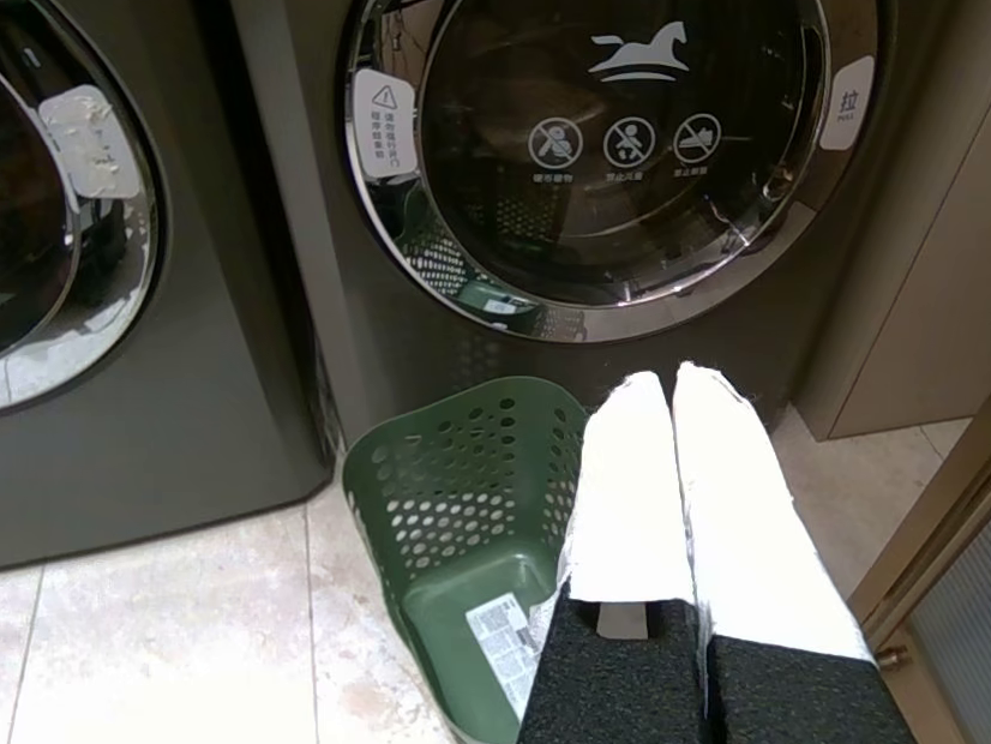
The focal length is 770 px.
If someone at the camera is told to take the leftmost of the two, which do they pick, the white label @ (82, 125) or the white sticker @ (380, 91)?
The white label.

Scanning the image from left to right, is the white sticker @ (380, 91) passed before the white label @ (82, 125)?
No.

